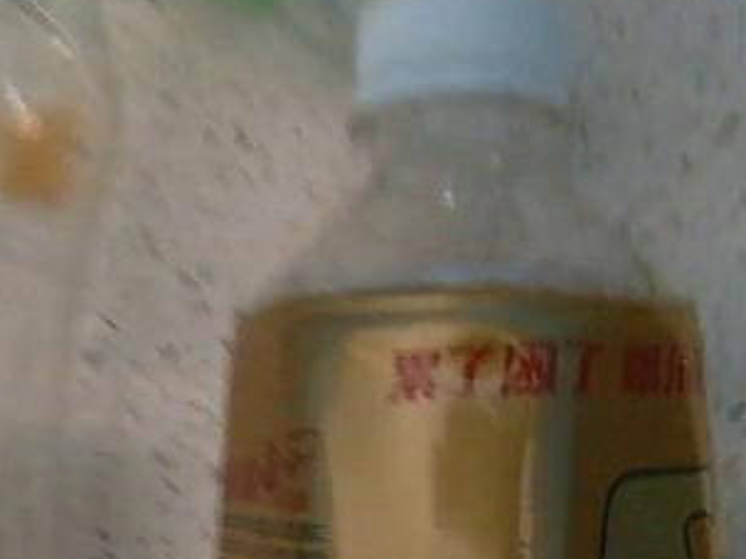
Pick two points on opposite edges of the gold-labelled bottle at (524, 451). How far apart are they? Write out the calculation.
Physical size ≈ 5.9 cm
Edge pixels: (225, 451), (710, 451)
Size in pixels = 710 − 225 = 485 px
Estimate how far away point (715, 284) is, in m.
0.163
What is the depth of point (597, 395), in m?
0.106
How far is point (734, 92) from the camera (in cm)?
16.3
